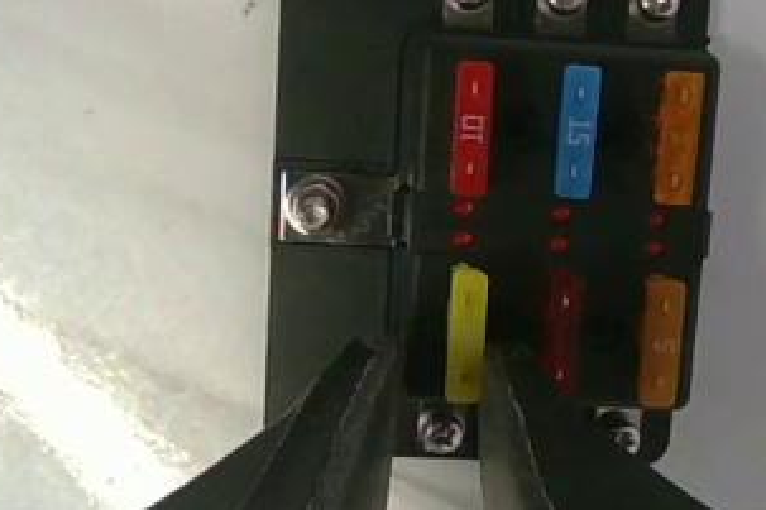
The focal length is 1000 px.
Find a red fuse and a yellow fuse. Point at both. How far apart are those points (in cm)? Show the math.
Red fuse: at (474, 97), depth ≈ 14.2 cm
Yellow fuse: at (466, 296), depth ≈ 14.7 cm
Offset across the image ≈ 2.9 cm
Depth offset = 14.7 - 14.2 = 0.5 cm
Straight-line distance = √(offset across the image² + depth offset²) = √(2.9² + 0.5²) = 2.9 cm
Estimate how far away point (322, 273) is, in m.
0.168
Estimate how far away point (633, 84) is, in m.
0.148
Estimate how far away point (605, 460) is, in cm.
9.5
